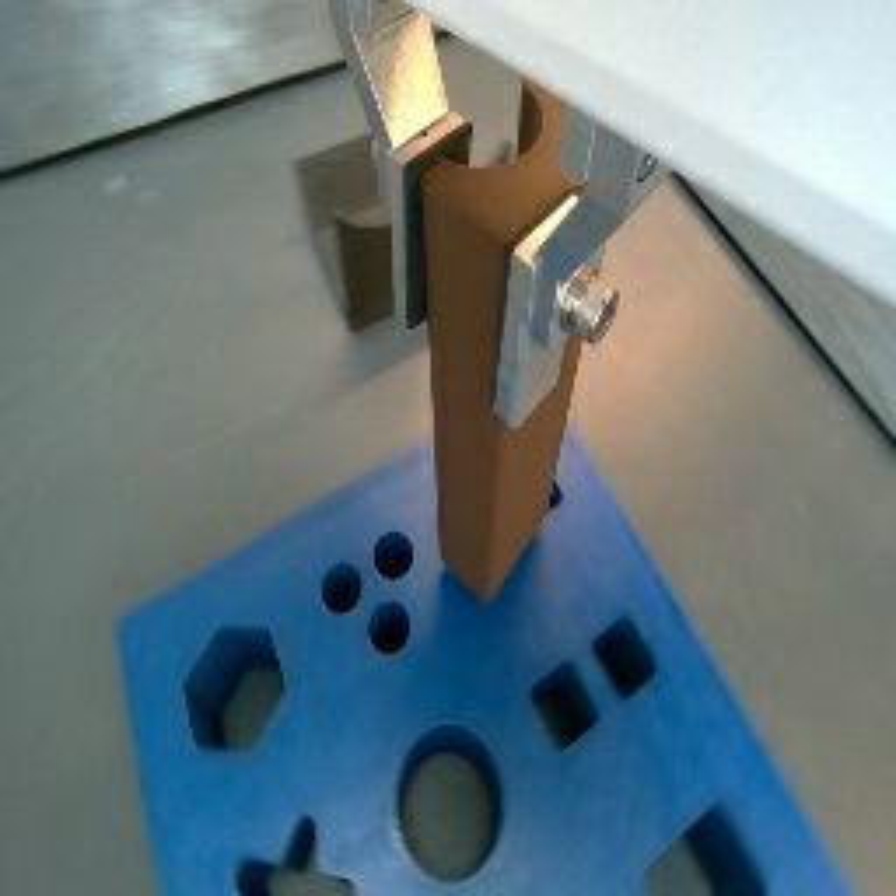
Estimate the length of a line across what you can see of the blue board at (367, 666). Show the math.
Actual size ≈ 25.9 cm
Edge pixels: (124, 666), (712, 666)
Apparent size = 712 − 124 = 588 px
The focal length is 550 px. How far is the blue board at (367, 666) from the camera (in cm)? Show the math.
Distance = focal length × actual size / apparent size = 550 × 25.9 / 588 = 24.2 cm
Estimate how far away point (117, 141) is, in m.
0.465
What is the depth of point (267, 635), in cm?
25.1
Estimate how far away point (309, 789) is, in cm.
22.0
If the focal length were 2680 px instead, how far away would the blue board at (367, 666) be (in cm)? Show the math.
Distance = focal length × actual size / apparent size = 2680 × 25.9 / 588 = 118.0 cm
